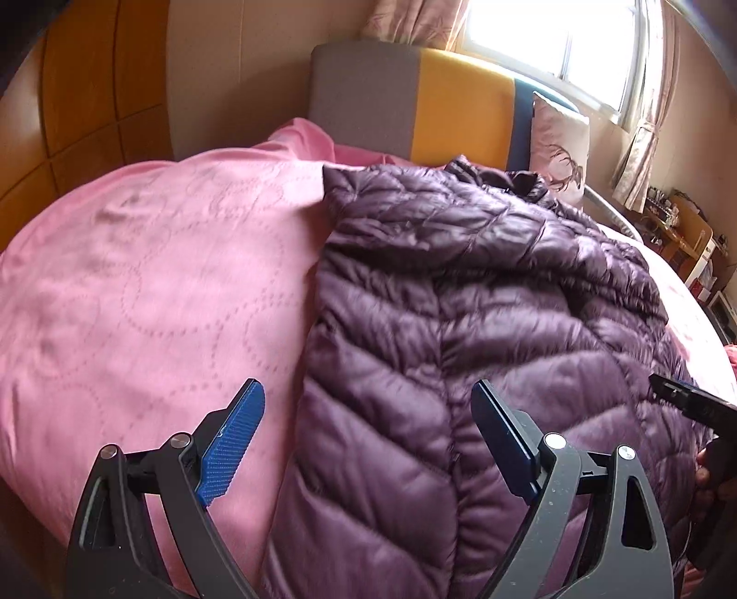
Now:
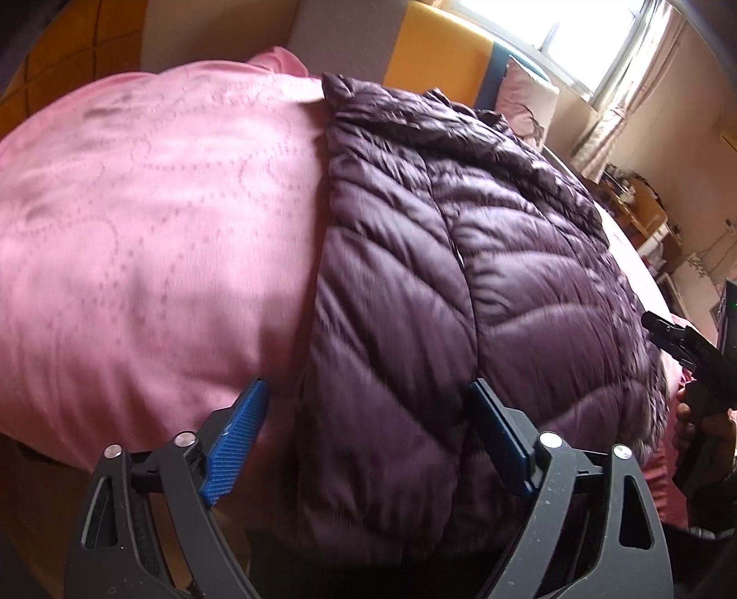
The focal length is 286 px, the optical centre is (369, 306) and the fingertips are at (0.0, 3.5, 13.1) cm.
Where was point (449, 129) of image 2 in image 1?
[471, 236]
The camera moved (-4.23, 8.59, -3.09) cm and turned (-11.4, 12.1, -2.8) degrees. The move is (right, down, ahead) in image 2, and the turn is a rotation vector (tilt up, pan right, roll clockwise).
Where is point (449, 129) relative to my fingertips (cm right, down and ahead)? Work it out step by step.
Match in image 1: (471, 236)
Lens distortion: too large to triangulate
Depth by eye ~ 24.3 cm
Right of the camera ~ 8.2 cm
Down from the camera ~ -18.2 cm
From the fingertips = (right, down, depth) - fingertips = (8.2, -18.2, 24.3) - (0.0, 3.5, 13.1) = (8.2, -21.7, 11.2) cm
Is that point where the fingertips would close? no
